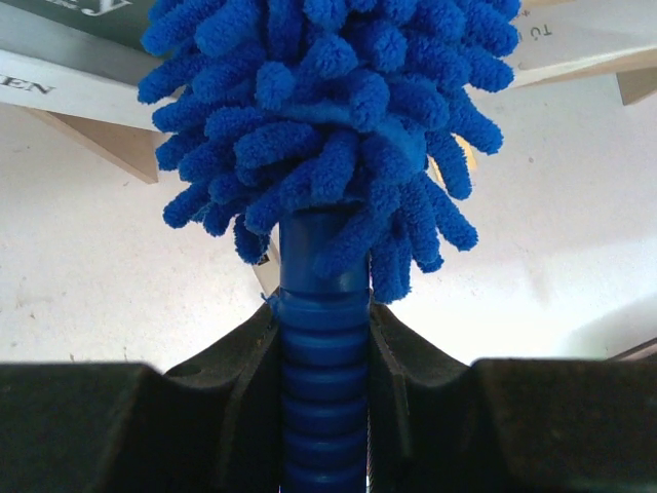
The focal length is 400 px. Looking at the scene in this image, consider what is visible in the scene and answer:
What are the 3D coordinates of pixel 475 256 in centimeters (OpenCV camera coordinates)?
(17.0, 1.2, 46.6)

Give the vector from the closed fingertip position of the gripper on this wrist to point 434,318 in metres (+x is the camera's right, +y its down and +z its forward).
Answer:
(0.122, 0.065, 0.309)

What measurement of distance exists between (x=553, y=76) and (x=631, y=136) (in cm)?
22.1

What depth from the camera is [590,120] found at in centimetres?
48.6

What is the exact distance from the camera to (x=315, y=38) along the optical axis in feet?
0.290

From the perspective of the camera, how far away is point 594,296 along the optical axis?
0.472 m

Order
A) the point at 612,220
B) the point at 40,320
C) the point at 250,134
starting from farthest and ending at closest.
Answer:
the point at 612,220 → the point at 40,320 → the point at 250,134

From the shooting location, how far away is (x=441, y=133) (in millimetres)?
105

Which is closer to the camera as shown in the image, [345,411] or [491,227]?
[345,411]

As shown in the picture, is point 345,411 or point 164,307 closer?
point 345,411

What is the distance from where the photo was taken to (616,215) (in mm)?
480

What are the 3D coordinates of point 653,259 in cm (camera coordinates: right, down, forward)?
(39.0, 1.6, 47.9)

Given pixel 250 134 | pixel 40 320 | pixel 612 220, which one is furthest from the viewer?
pixel 612 220

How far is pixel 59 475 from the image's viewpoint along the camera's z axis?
0.030m

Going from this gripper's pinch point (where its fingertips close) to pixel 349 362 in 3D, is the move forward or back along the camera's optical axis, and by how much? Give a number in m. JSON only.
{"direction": "back", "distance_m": 0.046}

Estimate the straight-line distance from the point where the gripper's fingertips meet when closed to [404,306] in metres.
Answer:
0.324

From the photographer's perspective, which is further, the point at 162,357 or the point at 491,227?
the point at 491,227

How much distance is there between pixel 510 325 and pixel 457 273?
0.282 feet

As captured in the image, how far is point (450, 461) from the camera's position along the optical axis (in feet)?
0.169

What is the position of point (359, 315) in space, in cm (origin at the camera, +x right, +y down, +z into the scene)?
(0.8, 1.8, 10.6)

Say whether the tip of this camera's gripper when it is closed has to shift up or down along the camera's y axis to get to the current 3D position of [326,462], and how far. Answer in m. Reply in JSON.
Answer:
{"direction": "down", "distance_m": 0.037}

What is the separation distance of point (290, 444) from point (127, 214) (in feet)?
1.351

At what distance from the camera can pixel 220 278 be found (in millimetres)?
447

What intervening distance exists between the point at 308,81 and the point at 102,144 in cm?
30.4

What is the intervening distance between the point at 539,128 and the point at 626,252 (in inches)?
7.12

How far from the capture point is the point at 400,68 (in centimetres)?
9.1
